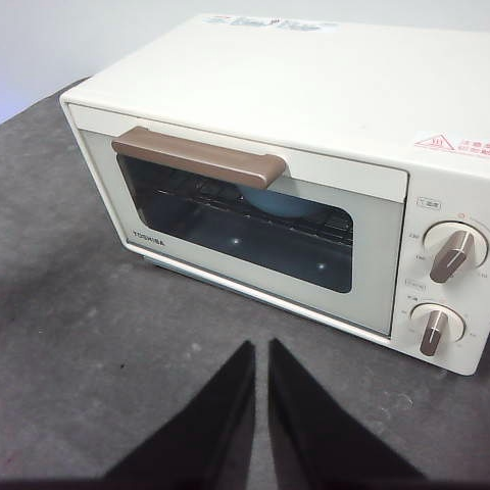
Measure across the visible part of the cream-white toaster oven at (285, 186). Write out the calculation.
True span ≈ 27.0 cm
Edges: (250, 295), (340, 22)
Span in pixels = √((340 − 250)² + (295 − 22)²) = 287 px
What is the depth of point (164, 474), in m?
0.07
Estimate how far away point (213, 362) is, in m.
0.42
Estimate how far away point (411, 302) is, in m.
0.33
